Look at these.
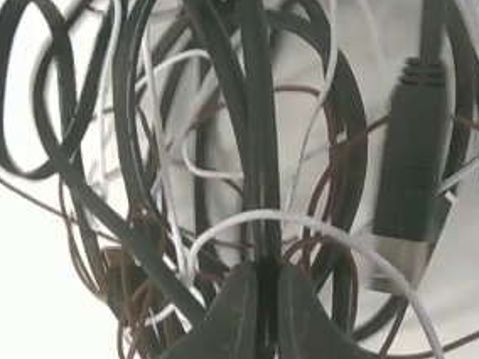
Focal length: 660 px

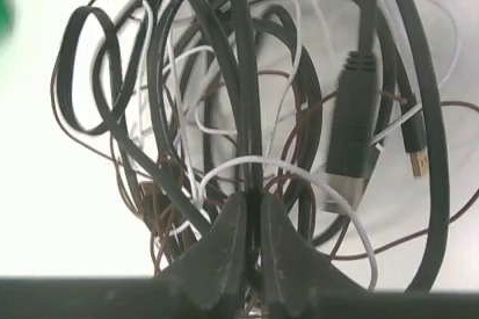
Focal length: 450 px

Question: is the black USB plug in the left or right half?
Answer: right

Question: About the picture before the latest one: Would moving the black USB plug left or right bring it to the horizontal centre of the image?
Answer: left

